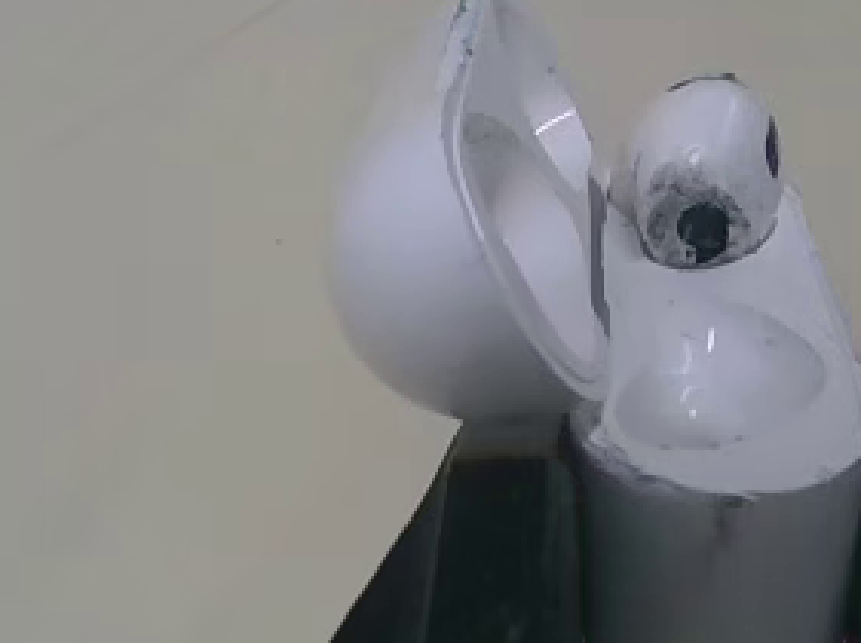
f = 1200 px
Query: Held up as a printed transparency and seen from its printed side, which side of the earbud located at (706, 157) would the lid be on, right or left?
Options: right | left
Result: left
Query: A bar sliding in from the right side of the image would reach which one last, the lid or the earbud located at (706, 157)?
Options: the earbud | the lid
Result: the lid
